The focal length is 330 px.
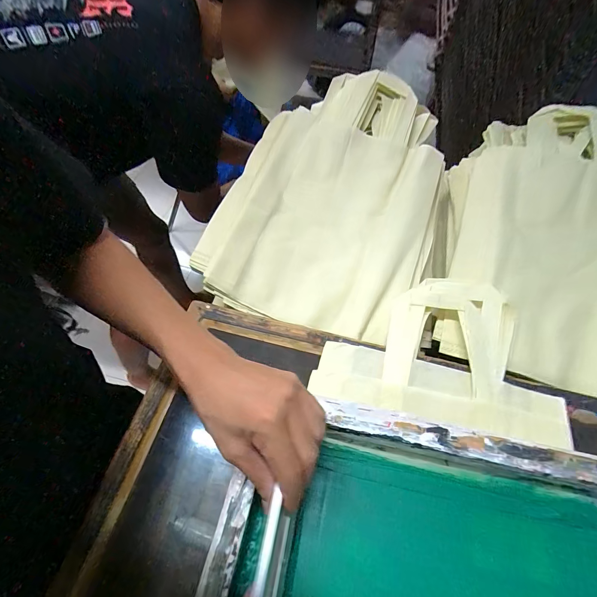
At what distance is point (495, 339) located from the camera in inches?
17.18

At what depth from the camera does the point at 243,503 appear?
295 millimetres

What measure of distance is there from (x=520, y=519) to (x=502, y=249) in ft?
1.18

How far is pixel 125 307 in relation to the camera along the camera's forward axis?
30.7 centimetres

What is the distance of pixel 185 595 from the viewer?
0.34m

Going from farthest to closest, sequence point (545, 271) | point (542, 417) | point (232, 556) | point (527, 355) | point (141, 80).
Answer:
point (141, 80)
point (545, 271)
point (527, 355)
point (542, 417)
point (232, 556)

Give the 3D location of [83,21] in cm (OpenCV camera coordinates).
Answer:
(-31.7, -40.8, 48.8)

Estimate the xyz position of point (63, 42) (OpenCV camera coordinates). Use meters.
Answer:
(-0.346, -0.376, 0.487)

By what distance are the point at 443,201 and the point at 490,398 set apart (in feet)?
1.36

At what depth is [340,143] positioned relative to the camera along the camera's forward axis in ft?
2.01

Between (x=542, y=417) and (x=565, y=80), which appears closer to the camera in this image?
(x=542, y=417)

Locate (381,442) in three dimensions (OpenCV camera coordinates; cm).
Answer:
(8.9, 15.6, 35.7)

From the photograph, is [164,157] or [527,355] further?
[164,157]

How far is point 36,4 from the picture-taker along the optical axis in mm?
473

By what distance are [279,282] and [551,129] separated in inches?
22.80

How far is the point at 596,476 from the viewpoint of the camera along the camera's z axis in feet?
1.04

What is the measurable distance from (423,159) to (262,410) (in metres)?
0.54

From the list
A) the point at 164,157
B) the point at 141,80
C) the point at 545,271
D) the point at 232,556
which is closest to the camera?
the point at 232,556

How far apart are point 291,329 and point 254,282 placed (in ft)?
0.33

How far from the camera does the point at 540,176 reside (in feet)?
1.80

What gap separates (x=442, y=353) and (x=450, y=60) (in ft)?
2.41

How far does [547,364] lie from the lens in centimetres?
42.9

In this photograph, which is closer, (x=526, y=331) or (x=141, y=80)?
(x=526, y=331)
